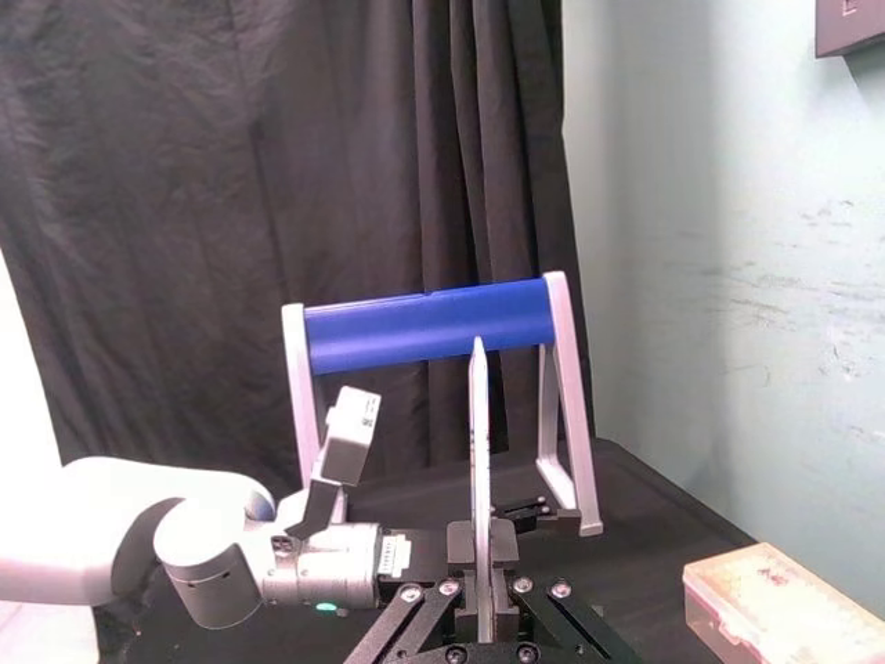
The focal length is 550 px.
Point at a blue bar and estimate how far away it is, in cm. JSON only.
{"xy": [432, 325], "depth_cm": 57.0}
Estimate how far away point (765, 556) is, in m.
0.442
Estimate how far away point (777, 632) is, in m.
0.368
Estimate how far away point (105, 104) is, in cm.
122.0
